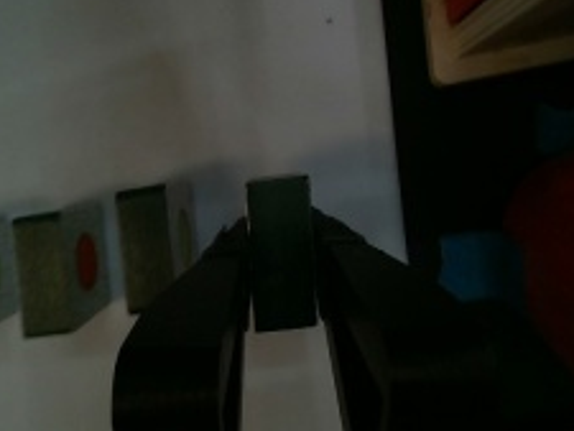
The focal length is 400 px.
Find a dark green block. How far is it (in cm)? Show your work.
Pixel: (281, 241)
Endpoints: (250, 255), (311, 252)
Span in pixels = √((311 - 250)² + (255 - 252)²) = 61 px
Real span ≈ 1.8 cm
Depth = focal length × real span / span in pixels = 400 × 1.8 / 61 = 11.8 cm
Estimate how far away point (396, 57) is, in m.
0.18
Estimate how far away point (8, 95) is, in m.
0.19
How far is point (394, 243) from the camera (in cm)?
18.0
